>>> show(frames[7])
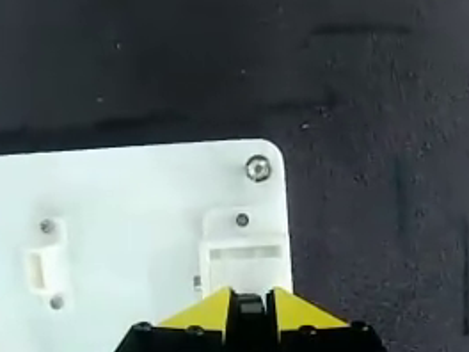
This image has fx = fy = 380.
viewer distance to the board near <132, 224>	0.139 m
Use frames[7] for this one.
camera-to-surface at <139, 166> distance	0.139 m
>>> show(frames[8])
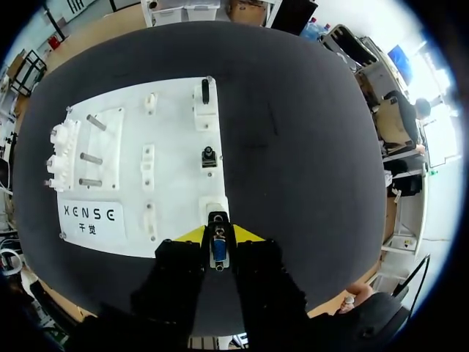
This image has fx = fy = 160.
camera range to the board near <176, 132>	0.189 m
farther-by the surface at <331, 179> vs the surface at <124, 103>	0.042 m
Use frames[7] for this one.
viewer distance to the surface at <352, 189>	0.146 m
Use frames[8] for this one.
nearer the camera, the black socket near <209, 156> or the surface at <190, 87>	the black socket near <209, 156>
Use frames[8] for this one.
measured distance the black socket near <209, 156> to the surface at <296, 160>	0.136 m
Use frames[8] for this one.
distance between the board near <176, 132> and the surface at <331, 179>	0.257 m
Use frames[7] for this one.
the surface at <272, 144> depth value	0.137 m
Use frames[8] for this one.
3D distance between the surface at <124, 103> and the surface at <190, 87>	0.106 m
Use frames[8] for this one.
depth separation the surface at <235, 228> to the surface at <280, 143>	0.116 m
